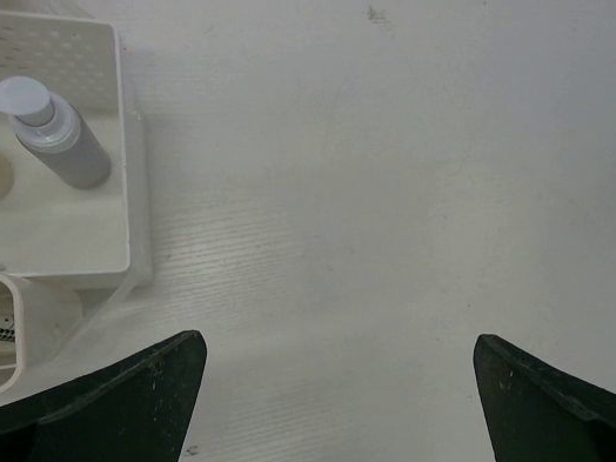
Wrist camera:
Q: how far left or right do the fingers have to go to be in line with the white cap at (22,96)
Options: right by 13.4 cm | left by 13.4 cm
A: left by 13.4 cm
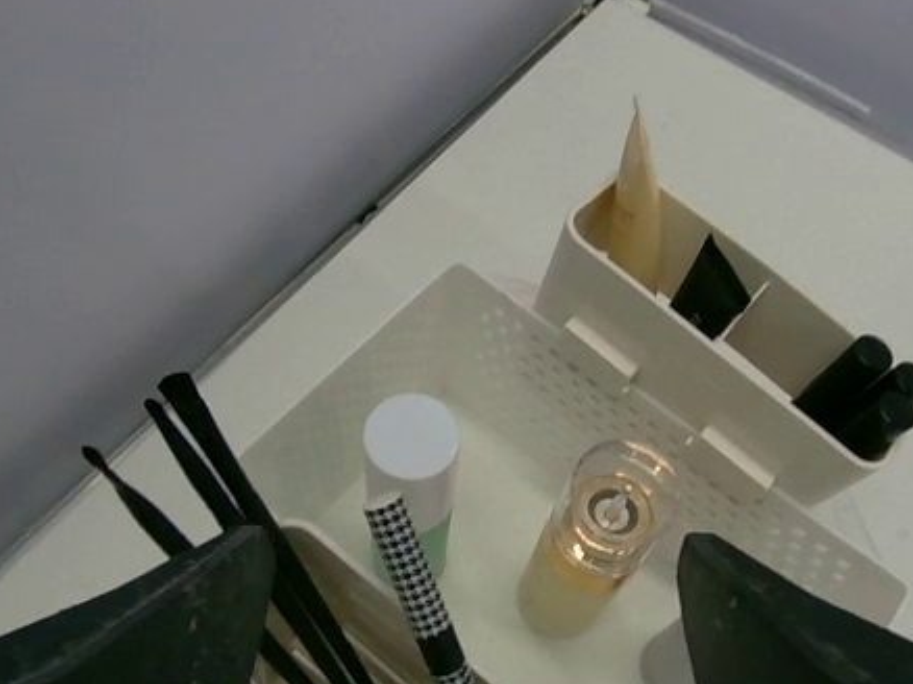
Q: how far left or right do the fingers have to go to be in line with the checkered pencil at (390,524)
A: left by 2.0 cm
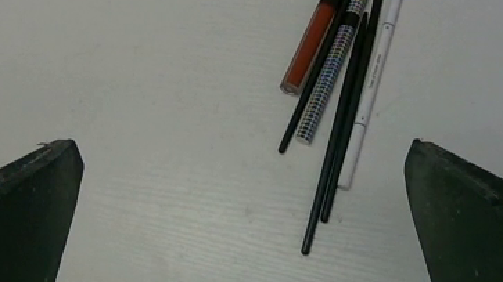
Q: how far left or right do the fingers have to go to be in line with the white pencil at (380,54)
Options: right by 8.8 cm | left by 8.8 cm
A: right by 8.8 cm
